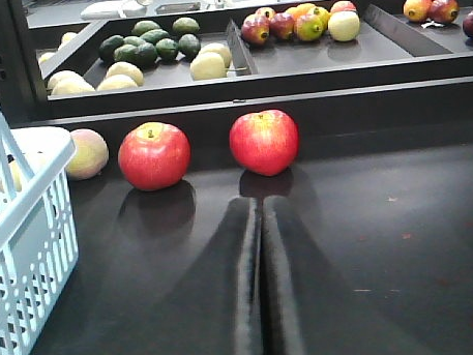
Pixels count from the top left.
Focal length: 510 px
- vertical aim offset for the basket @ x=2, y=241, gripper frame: 16 cm down
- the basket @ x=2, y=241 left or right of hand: left
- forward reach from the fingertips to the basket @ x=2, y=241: 22 cm
